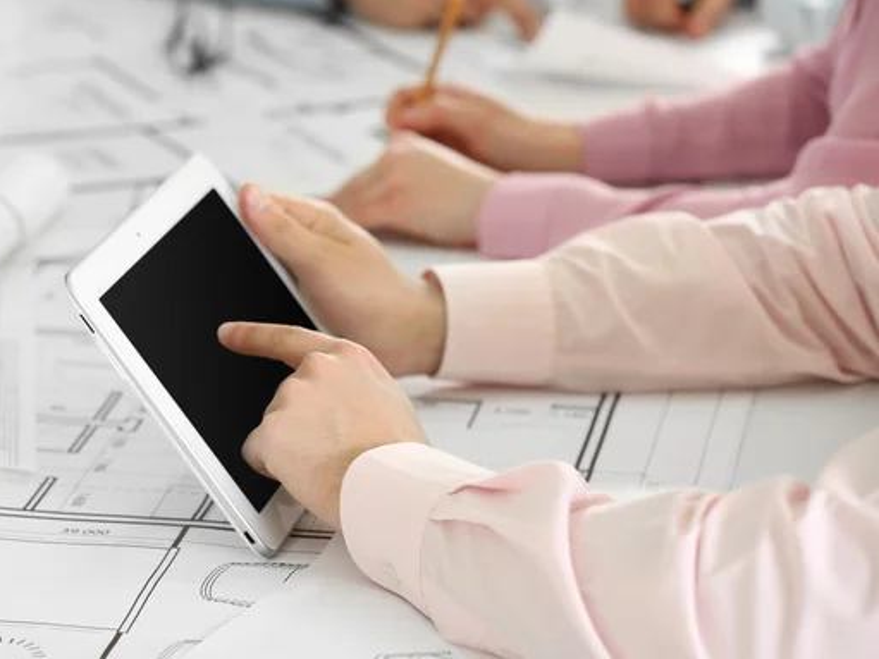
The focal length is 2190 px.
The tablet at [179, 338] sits 109.3 centimetres from the camera.
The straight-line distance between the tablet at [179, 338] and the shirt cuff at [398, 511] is 14.7 centimetres.
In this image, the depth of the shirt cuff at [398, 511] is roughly 103.7 centimetres.
